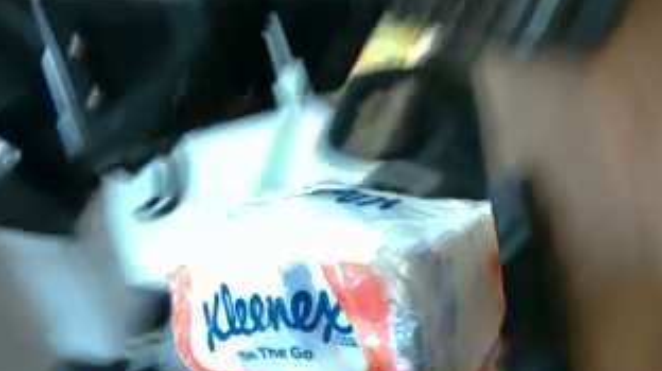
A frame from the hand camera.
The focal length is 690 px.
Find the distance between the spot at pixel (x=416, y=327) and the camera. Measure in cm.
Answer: ~8.6 cm
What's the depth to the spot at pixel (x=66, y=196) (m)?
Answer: ~0.430 m
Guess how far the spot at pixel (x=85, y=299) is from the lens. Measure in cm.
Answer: ~53.3 cm
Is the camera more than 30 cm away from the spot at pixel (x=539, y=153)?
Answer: Yes
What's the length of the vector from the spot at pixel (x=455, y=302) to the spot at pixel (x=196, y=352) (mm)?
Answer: ~48 mm
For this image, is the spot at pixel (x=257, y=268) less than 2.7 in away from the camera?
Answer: No
